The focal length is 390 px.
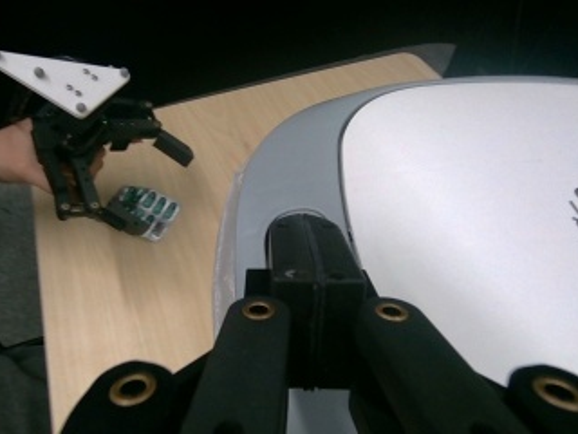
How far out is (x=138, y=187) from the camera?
1.440 feet

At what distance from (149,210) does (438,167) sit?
0.348m

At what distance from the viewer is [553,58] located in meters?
1.437

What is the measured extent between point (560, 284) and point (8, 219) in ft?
4.761

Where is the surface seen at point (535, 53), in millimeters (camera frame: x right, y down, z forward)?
(876, -584, 1456)

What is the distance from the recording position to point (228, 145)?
0.502m

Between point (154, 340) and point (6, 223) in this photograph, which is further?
point (6, 223)

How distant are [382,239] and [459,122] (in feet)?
0.218

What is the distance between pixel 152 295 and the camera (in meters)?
0.373

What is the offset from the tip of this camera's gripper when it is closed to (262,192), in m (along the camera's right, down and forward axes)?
(-0.010, -0.015, 0.026)

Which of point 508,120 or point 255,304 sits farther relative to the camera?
point 508,120

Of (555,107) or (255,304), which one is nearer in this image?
(255,304)

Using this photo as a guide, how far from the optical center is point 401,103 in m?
0.166

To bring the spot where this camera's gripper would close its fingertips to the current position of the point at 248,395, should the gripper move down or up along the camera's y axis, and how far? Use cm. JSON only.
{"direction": "down", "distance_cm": 1.6}

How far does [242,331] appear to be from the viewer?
0.205 ft

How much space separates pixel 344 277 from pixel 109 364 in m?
0.328

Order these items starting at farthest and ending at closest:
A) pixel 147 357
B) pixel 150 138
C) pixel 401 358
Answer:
pixel 150 138 → pixel 147 357 → pixel 401 358

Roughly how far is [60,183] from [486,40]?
1.641m

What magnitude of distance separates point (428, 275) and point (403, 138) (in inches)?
2.38

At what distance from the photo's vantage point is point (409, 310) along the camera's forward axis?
7.1 cm

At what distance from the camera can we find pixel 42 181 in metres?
0.326

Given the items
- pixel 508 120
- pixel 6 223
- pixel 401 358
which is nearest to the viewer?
pixel 401 358

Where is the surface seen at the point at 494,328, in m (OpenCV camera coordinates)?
(0.048, 0.026, 0.095)

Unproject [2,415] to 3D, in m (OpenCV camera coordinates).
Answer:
(-0.295, 0.204, 0.382)

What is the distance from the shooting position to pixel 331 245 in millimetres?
89

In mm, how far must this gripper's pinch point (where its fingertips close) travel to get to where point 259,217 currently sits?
23

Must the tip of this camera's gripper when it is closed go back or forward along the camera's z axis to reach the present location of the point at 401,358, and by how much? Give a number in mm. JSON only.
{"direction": "back", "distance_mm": 54}
